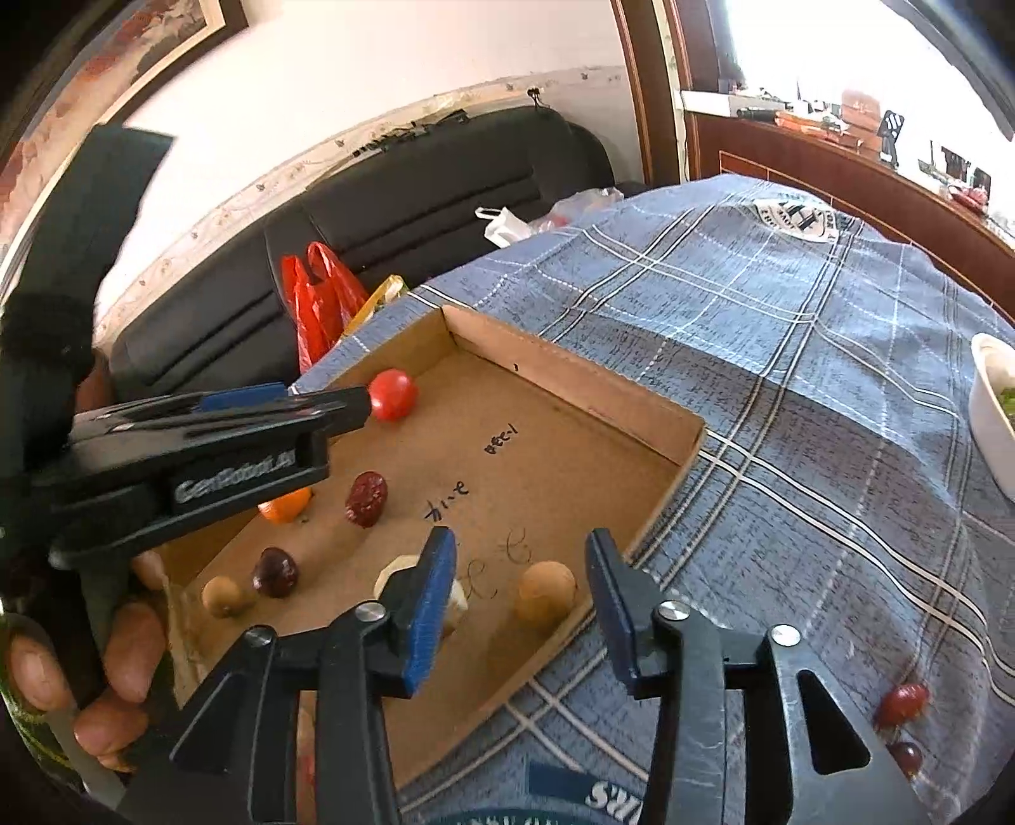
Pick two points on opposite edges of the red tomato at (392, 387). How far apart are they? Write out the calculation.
Actual span ~ 3.4 cm
Endpoints: (390, 369), (397, 421)
Span in pixels = sqrt((397 - 390)**2 + (421 - 369)**2) = 52 px
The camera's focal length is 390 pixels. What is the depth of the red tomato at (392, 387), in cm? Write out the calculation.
Distance = focal length * actual span / span in pixels = 390 * 3.4 / 52 = 25.5 cm
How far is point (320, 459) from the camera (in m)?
0.10
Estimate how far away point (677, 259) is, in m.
0.31
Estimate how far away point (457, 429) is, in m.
0.23
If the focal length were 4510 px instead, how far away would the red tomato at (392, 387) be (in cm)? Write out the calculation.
Distance = focal length * actual span / span in pixels = 4510 * 3.4 / 52 = 294.9 cm
